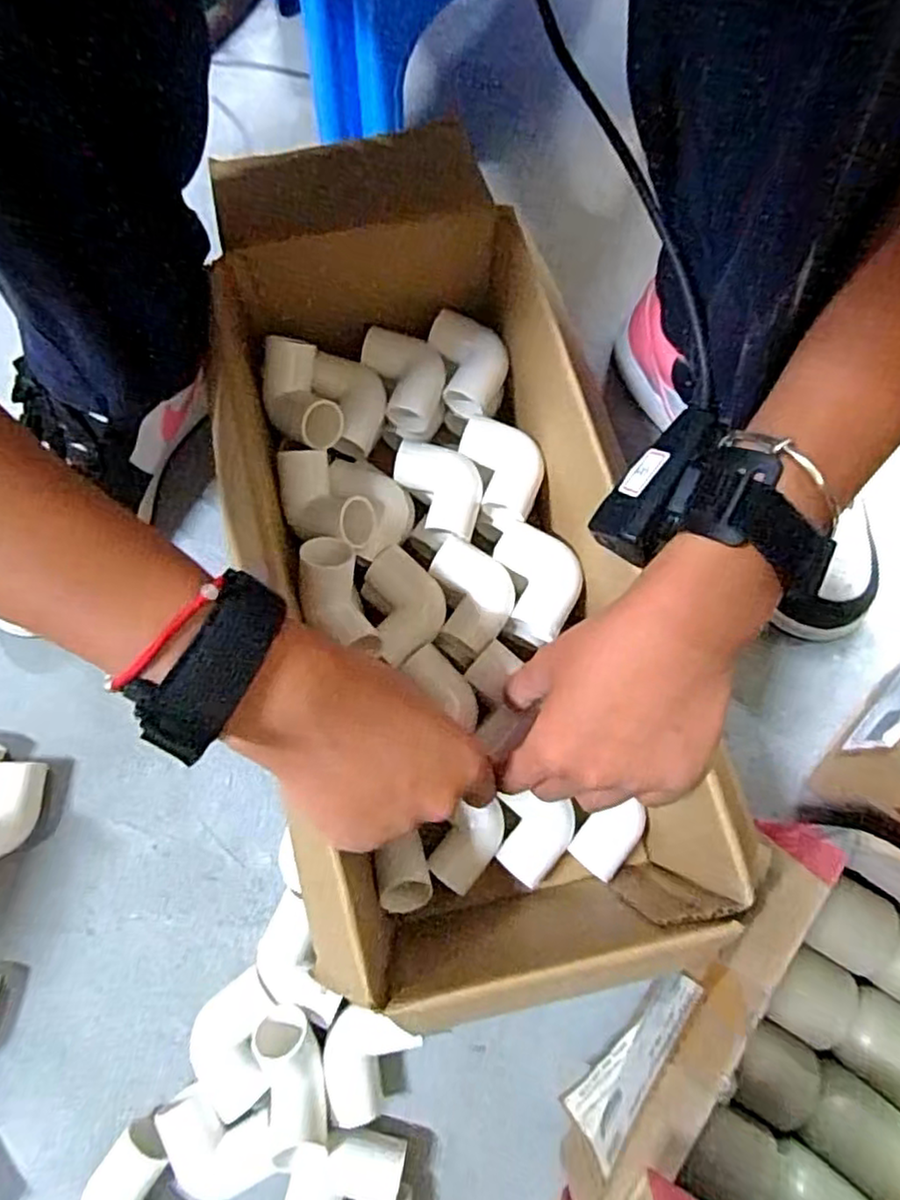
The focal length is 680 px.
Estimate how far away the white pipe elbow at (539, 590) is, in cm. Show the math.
Opposite edges: (513, 521), (538, 649)
Real size ≈ 7.8 cm
Size in the image = sqrt((538 - 513)^2 + (649 - 521)^2) = 130 px
Depth = focal length * real size / size in the image = 680 * 7.8 / 130 = 40.8 cm
